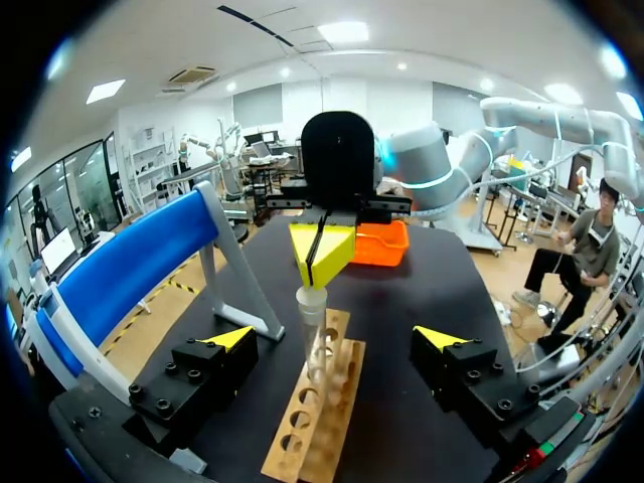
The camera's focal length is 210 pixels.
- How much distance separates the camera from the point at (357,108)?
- Roughly 4145 mm
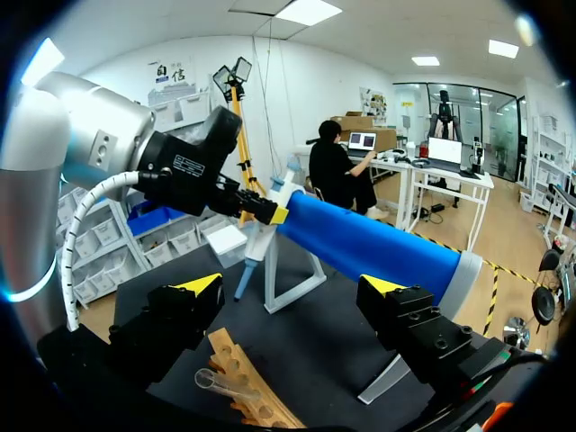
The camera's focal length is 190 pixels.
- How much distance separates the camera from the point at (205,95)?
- Roughly 1414 mm
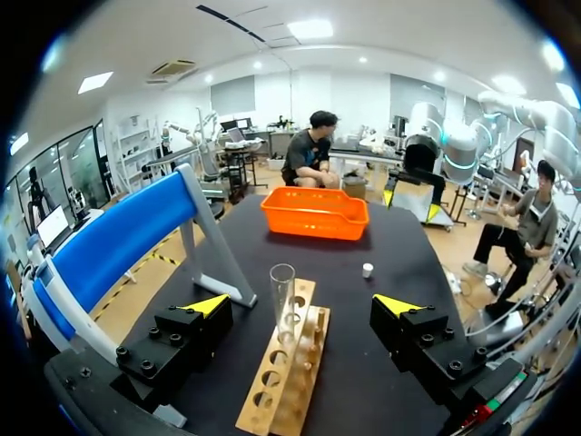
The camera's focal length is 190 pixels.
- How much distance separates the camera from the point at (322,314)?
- Roughly 263 mm
